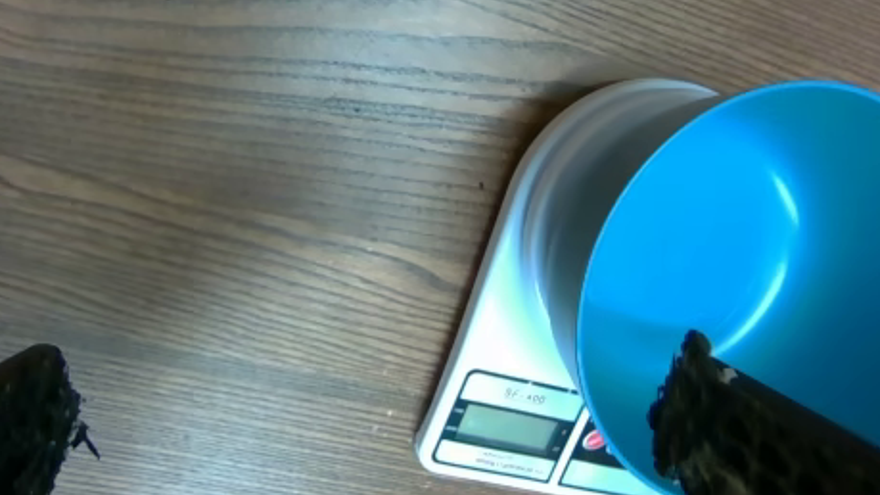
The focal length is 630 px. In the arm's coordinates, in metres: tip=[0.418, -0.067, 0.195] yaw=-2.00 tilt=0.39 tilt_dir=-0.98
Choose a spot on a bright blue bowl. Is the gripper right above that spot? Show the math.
Bright blue bowl: pixel (785, 244)
Where the gripper would land: (286, 183)
Error right in the image ≈ 0.230 m
Error up in the image ≈ -0.028 m
Image right, in the arm's axes = (cos(yaw), sin(yaw)) = (cos(-2.00), sin(-2.00)) = (-0.416, -0.909)
Image up, in the arm's axes = (-sin(yaw), cos(yaw)) = (0.909, -0.416)
Move = error right × image right + error up × image up = 0.230 × (-0.416, -0.909) + (-0.028) × (0.909, -0.416) = (-0.121, -0.197) m
New position = tip + move = (0.418, -0.067) + (-0.121, -0.197) = (0.297, -0.264) m
Length of the move = √((-0.121)² + (-0.197)²) = 0.231 m
Lined up (within 0.02 m)? 0.231 ≥ 0.02, so no
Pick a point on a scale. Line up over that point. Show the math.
Scale: pixel (507, 432)
Where the gripper would land: (286, 183)
Error right in the image ≈ 0.107 m
Error up in the image ≈ -0.127 m
Image right, in the arm's axes = (cos(yaw), sin(yaw)) = (cos(-2.00), sin(-2.00)) = (-0.416, -0.909)
Image up, in the arm's axes = (-sin(yaw), cos(yaw)) = (0.909, -0.416)
Move = error right × image right + error up × image up = 0.107 × (-0.416, -0.909) + (-0.127) × (0.909, -0.416) = (-0.160, -0.044) m
New position = tip + move = (0.418, -0.067) + (-0.160, -0.044) = (0.258, -0.111) m
Length of the move = √((-0.160)² + (-0.044)²) = 0.166 m
Lined up already (within 0.02 m)? 0.166 ≥ 0.02, so no
